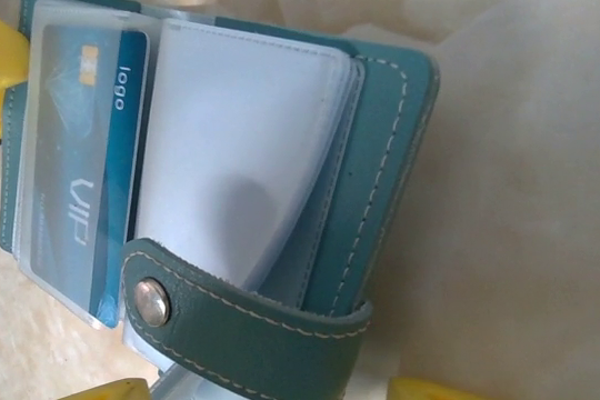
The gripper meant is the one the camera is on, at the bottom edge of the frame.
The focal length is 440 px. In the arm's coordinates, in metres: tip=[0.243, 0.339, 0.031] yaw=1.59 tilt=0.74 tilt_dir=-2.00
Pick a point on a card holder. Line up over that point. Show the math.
Card holder: at (271, 350)
Where the gripper would land: (275, 394)
Error right in the image ≈ 0.009 m
Error up in the image ≈ 0.017 m
Image right, in the arm's axes = (cos(yaw), sin(yaw)) = (cos(1.59), sin(1.59)) = (-0.019, 1.000)
Image up, in the arm's axes = (-sin(yaw), cos(yaw)) = (-1.000, -0.019)
Move = error right × image right + error up × image up = 0.009 × (-0.019, 1.000) + 0.017 × (-1.000, -0.019) = (-0.017, 0.009) m
Goal = tip + move = (0.243, 0.339) + (-0.017, 0.009) = (0.226, 0.348) m
Length of the move = √((-0.017)² + 0.009²) = 0.019 m
Lined up before the move (within 0.02 m)? 0.019 < 0.02, so yes
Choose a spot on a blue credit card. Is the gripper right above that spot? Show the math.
Blue credit card: at (93, 67)
Where the gripper would land: (275, 394)
Error right in the image ≈ -0.068 m
Error up in the image ≈ 0.078 m
Image right, in the arm's axes = (cos(yaw), sin(yaw)) = (cos(1.59), sin(1.59)) = (-0.019, 1.000)
Image up, in the arm's axes = (-sin(yaw), cos(yaw)) = (-1.000, -0.019)
Move = error right × image right + error up × image up = -0.068 × (-0.019, 1.000) + 0.078 × (-1.000, -0.019) = (-0.077, -0.069) m
Goal = tip + move = (0.243, 0.339) + (-0.077, -0.069) = (0.166, 0.270) m
Length of the move = √((-0.077)² + (-0.069)²) = 0.103 m
Lined up (within 0.02 m)? 0.103 ≥ 0.02, so no
